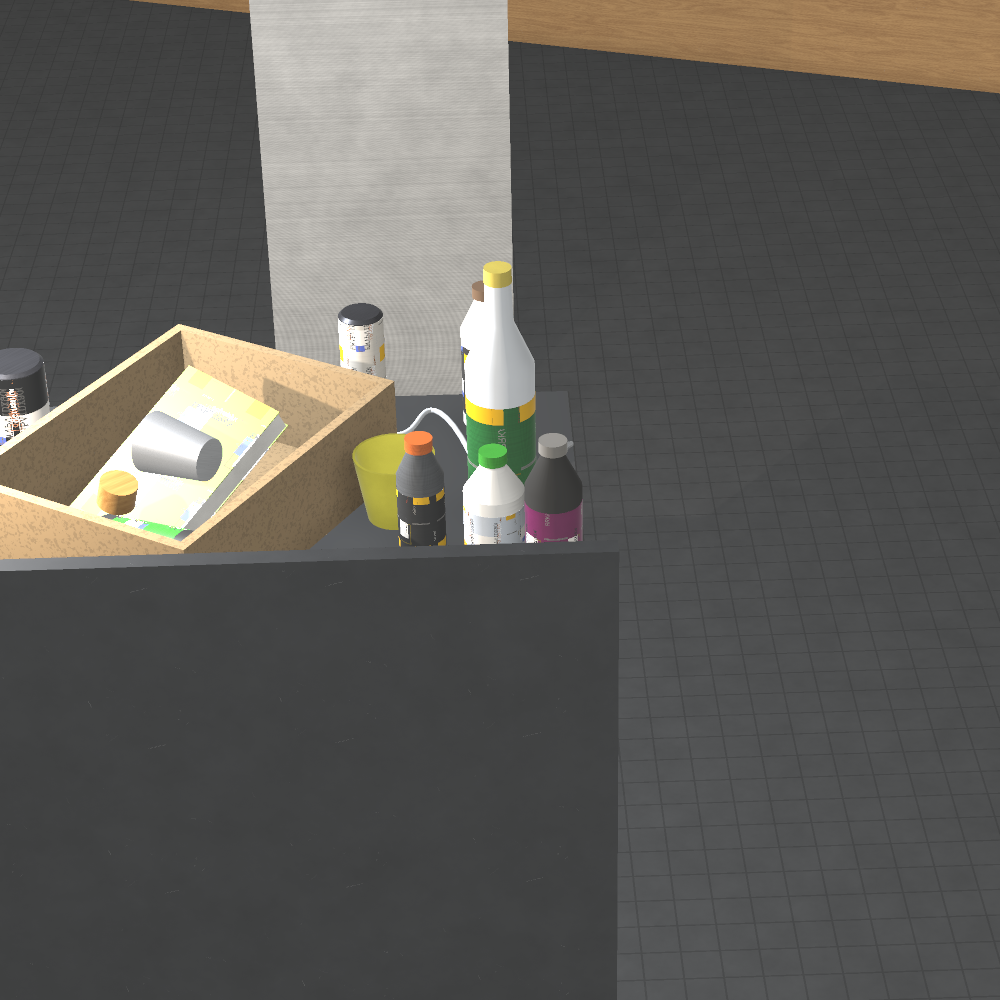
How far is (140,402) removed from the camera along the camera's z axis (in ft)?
9.421

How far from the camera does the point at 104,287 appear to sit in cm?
487.5

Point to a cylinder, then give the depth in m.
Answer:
[117,492], 2.628 m

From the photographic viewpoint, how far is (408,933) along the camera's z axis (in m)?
2.479

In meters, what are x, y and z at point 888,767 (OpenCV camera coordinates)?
(0.551, 0.380, 3.519)

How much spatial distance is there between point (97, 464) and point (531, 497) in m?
0.556

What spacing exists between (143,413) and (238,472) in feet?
0.761

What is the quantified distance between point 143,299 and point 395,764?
261.0cm

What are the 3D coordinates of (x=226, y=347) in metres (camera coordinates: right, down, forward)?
(-0.318, -0.177, 2.882)

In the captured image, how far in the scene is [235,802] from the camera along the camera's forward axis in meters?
2.387

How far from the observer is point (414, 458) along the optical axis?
103.42 inches

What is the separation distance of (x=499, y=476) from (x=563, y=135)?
2.992m

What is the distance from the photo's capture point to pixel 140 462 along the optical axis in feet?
8.787

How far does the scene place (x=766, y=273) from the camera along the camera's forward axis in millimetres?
4867

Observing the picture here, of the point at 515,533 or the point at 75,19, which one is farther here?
the point at 75,19

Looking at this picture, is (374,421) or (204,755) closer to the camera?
(204,755)

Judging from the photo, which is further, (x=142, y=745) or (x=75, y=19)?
(x=75, y=19)

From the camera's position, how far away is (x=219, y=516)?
2551mm
